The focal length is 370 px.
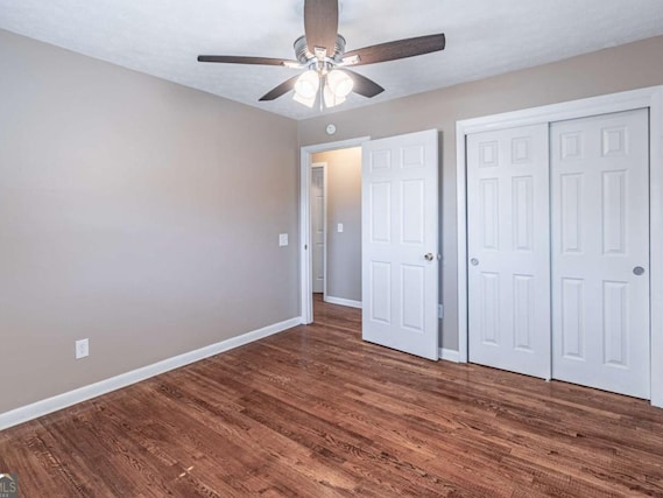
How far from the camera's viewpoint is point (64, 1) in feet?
6.33

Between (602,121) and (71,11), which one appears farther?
(602,121)

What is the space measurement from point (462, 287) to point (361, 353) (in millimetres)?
1109

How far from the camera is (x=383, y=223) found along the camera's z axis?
367 centimetres

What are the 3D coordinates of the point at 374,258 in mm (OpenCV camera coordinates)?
(432, 95, 3786)

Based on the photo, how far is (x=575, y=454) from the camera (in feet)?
6.76

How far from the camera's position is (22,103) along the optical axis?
88.6 inches

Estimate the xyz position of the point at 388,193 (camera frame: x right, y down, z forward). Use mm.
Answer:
(545, -539, 3605)

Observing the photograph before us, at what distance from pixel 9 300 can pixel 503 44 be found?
11.8 ft

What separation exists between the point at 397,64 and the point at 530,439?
264cm

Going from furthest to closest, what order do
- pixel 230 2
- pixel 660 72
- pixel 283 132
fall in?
pixel 283 132
pixel 660 72
pixel 230 2

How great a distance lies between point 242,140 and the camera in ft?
12.1

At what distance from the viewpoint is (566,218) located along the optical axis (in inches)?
114

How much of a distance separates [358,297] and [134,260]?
3.30 m

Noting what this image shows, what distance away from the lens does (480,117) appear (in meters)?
3.15

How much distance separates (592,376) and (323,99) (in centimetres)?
279

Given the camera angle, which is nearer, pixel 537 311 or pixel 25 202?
pixel 25 202

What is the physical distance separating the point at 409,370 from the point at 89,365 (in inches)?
98.0

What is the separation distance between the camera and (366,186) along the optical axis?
3.77 m

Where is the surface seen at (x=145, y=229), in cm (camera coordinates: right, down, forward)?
(-150, -16, 291)

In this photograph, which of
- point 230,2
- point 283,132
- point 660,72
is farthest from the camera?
point 283,132

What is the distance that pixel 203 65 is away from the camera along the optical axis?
2736 mm

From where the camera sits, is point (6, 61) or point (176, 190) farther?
point (176, 190)
